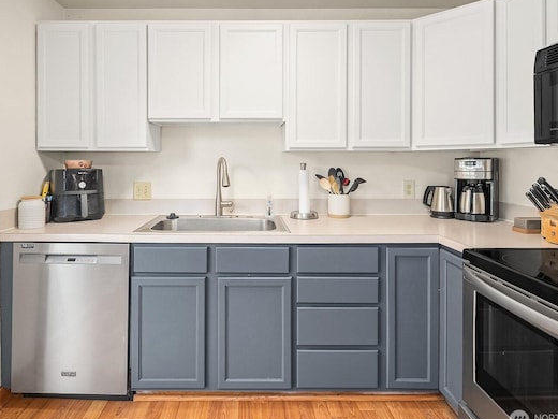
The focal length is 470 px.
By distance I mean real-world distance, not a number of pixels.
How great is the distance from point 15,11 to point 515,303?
2.65m

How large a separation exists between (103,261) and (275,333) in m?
0.92

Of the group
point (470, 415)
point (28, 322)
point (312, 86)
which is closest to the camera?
point (470, 415)

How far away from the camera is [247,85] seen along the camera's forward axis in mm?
2720

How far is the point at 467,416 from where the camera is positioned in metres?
1.76

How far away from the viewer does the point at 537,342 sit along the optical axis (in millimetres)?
1351

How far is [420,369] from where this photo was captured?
238 cm

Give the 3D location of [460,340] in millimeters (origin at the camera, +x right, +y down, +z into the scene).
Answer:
(800, 574, 2110)

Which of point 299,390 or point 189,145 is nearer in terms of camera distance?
point 299,390

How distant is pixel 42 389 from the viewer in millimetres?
2323

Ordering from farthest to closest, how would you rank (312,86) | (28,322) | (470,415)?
(312,86) > (28,322) > (470,415)

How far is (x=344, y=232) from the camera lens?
2.39m

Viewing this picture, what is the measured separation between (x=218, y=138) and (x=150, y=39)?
718 mm

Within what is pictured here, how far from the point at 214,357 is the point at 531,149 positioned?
2009mm

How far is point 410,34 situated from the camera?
272 centimetres

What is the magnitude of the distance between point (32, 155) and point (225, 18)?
57.1 inches

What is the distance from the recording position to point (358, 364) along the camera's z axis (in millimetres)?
2379

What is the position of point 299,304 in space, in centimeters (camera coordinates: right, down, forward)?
(10, 47, 237)

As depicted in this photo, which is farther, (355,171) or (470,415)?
(355,171)

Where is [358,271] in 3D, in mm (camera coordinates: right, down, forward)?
(395, 305, 2355)

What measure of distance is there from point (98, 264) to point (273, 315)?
898 mm

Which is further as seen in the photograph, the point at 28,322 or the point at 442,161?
the point at 442,161

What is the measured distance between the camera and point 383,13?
120 inches
